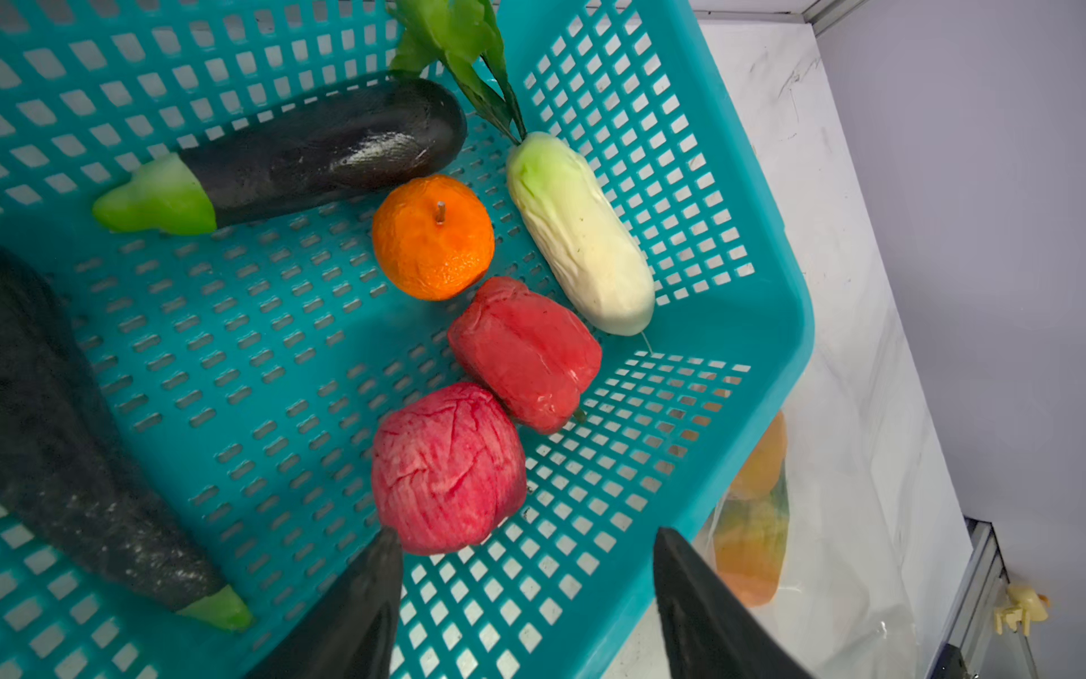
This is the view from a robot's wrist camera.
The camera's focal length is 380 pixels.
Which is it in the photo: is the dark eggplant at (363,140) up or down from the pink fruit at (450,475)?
up

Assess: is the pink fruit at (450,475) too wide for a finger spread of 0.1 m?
no

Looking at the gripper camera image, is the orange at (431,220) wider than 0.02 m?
yes

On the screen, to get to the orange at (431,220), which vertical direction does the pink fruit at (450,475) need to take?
up

